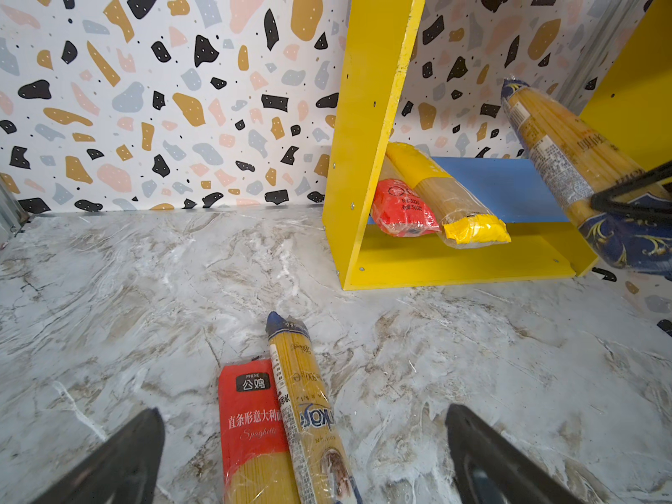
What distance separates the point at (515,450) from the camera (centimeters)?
7.3
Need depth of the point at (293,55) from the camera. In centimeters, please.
52.2
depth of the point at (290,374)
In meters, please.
0.318
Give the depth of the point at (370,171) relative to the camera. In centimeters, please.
37.2
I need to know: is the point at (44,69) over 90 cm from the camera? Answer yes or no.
No
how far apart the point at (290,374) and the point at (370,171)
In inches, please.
10.0
